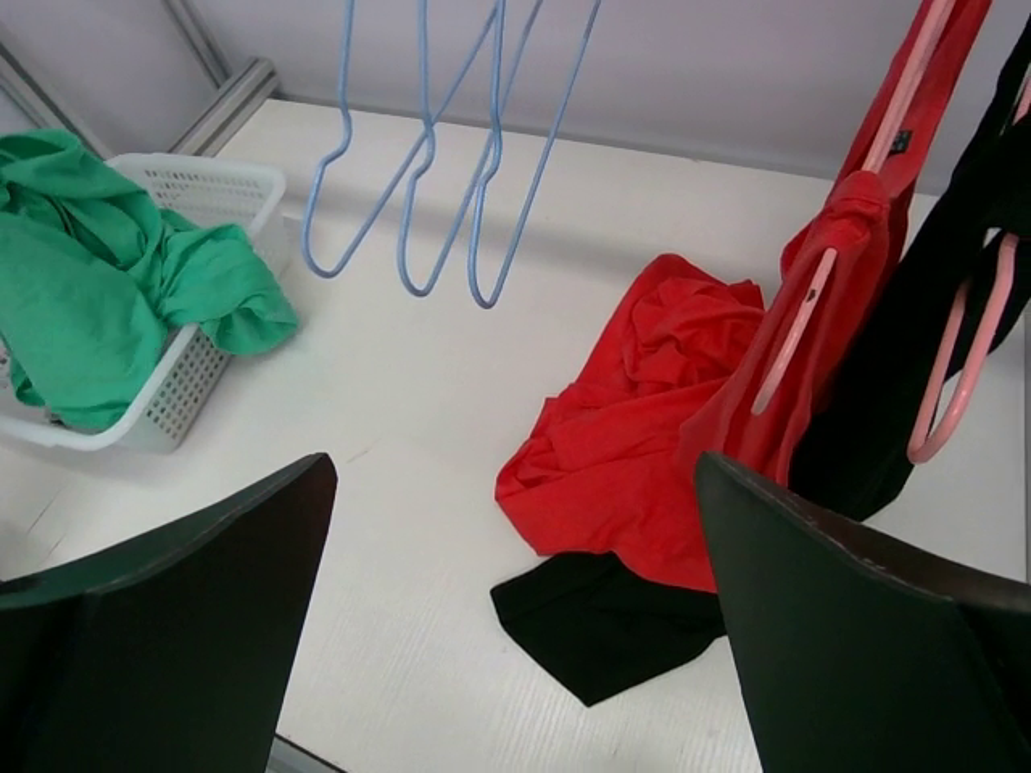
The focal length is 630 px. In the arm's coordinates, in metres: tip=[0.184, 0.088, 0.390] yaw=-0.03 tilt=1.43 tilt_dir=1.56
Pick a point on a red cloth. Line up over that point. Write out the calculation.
Red cloth: at (682, 358)
Where the gripper would land: (587, 676)
Error right in the picture: about 0.096 m
Error up in the picture: about 0.243 m
Picture right, in the arm's axes = (cos(yaw), sin(yaw)) = (cos(-0.03), sin(-0.03)) = (1.000, -0.030)
Picture up, in the arm's axes = (-sin(yaw), cos(yaw)) = (0.030, 1.000)
Move = error right * picture right + error up * picture up = 0.096 * (1.000, -0.030) + 0.243 * (0.030, 1.000) = (0.103, 0.240) m
Target = tip + move = (0.184, 0.088) + (0.103, 0.240) = (0.287, 0.328) m
Distance to move = sqrt(0.103^2 + 0.240^2) = 0.261 m
Lined up to begin with (within 0.02 m)? 0.261 >= 0.02, so no
